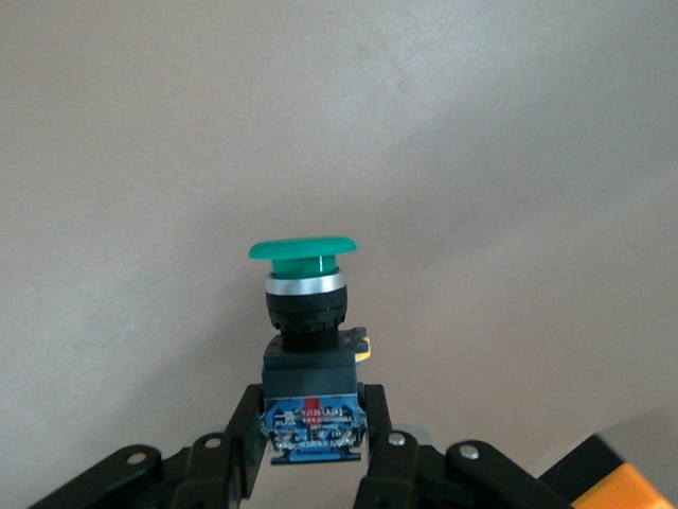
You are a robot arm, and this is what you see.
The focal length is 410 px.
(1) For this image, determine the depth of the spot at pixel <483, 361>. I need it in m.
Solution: 0.283 m
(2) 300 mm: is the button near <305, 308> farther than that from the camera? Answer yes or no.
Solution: no
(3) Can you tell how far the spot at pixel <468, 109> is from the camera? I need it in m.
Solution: 0.245 m
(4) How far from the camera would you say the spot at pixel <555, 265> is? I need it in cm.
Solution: 26.8 cm
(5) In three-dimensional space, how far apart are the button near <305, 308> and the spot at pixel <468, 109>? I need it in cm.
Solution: 17.5 cm
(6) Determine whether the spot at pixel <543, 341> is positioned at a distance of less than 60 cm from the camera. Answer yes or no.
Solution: yes
